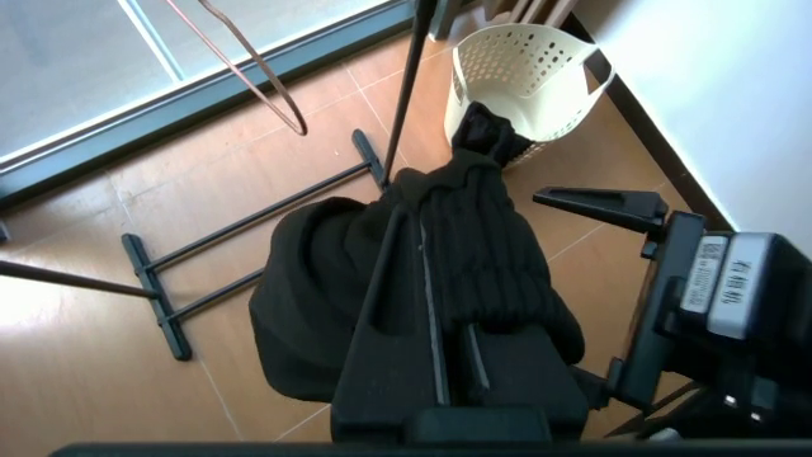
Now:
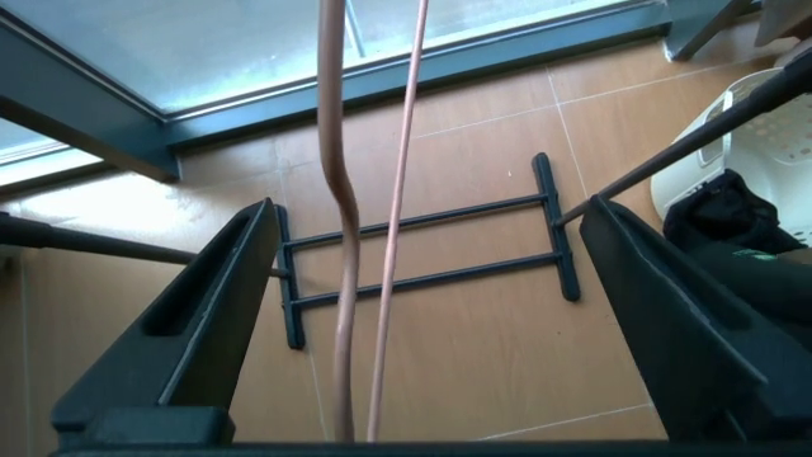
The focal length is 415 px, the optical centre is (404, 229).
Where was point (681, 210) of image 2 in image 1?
[457, 140]
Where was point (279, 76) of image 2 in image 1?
[97, 115]
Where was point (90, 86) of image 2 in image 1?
out of view
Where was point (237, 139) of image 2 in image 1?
[65, 184]
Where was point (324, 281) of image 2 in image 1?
[194, 289]
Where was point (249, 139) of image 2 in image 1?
[79, 181]
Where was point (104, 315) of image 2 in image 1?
out of view
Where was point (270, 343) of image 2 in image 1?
[155, 362]
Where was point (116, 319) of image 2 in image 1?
out of view
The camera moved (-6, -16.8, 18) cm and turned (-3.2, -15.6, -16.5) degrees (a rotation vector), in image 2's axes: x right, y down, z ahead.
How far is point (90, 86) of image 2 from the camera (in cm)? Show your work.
Match in image 1: out of view, so can't triangulate
Estimated depth ≈ 100.2 cm
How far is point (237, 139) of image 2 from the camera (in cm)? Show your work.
Match in image 1: (65, 184)
Lens distortion: small
With the camera's turn undone = (65, 184) rotated by (3.2, 15.6, 16.5) degrees = (243, 102)
Disparity in y = 102 - 139 = -37 px
Pixels from centre = 102 - 229 = -127 px
Depth = (focal length · move down - pixels from centre · move ahead) / disparity = (415 · (-16.8) - (-127) · 18) / (-37) = (-6972 - (-2286)) / (-37) = -4686 / (-37) = 126.6 cm
